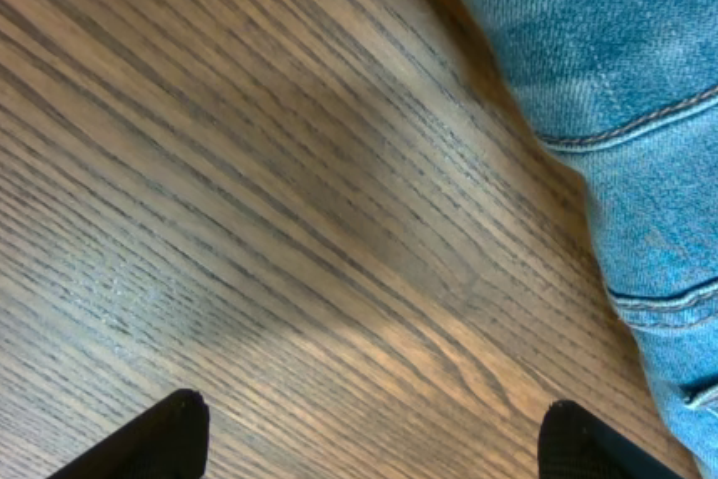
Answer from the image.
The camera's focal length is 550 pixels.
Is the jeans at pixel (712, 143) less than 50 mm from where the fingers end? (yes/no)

No

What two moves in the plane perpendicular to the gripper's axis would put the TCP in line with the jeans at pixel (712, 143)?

Right 60 mm / up 43 mm

